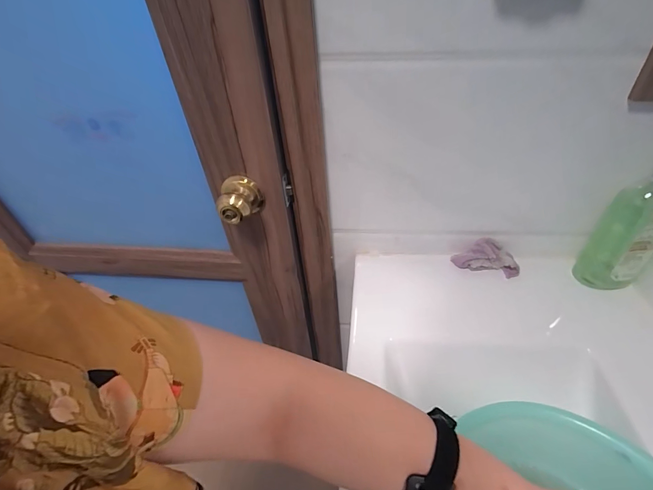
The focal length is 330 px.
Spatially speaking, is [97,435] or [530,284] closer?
[97,435]

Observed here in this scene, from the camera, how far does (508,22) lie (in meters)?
0.387

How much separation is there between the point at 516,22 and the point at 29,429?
543mm

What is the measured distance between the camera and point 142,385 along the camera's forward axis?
0.188 meters

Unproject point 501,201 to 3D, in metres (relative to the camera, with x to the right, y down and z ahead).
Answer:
(0.316, -0.079, 0.576)

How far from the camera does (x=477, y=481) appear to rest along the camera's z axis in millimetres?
240

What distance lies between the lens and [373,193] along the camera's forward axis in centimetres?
60.0

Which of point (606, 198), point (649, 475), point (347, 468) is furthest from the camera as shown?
point (606, 198)

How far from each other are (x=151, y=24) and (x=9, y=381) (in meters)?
0.457

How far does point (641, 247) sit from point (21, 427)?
0.714 meters

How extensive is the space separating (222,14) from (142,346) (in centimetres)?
40.6

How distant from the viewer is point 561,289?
0.624 m

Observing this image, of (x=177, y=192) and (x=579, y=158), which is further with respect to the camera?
(x=177, y=192)

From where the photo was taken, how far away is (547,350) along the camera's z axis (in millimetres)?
490

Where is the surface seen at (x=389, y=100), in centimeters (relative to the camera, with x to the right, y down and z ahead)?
(9.5, -21.6, 48.7)

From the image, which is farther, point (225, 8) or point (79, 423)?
point (225, 8)

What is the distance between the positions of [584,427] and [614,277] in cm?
28.0

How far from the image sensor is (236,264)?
705mm

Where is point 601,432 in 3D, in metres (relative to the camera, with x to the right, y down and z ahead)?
(0.346, 0.235, 0.393)

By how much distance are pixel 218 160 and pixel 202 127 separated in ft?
0.182

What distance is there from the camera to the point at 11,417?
124 mm

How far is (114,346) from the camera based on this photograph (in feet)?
0.602

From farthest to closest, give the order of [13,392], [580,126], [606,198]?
[606,198] → [580,126] → [13,392]
